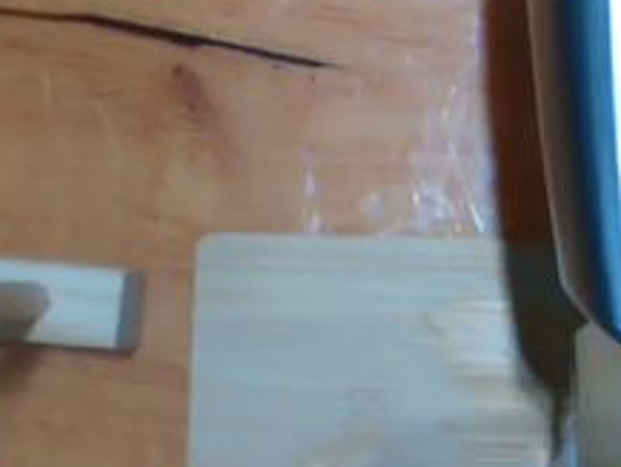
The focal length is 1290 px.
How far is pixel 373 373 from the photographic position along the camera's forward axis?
0.991 ft

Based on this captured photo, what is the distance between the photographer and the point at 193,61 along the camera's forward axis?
0.333 m

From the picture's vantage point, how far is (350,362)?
0.303 m

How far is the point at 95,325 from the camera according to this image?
0.310m

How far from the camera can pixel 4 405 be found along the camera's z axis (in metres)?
0.332

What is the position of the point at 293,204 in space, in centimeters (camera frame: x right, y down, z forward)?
(-0.4, -0.7, 32.6)

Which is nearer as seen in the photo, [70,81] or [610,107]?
[610,107]

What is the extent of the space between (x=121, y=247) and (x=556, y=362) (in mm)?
113

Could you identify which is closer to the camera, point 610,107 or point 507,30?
point 610,107

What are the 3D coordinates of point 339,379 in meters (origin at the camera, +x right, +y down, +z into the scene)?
(0.007, 0.034, 0.303)

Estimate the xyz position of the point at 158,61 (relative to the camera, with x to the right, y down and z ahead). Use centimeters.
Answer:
(-3.8, -4.3, 33.4)

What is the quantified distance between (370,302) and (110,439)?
77 millimetres

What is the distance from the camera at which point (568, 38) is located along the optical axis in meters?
0.177

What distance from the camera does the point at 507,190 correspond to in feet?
1.046

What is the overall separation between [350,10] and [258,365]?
9.3 centimetres

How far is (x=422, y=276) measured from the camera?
303 mm

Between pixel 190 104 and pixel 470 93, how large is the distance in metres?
0.071

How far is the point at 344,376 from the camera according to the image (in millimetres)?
303
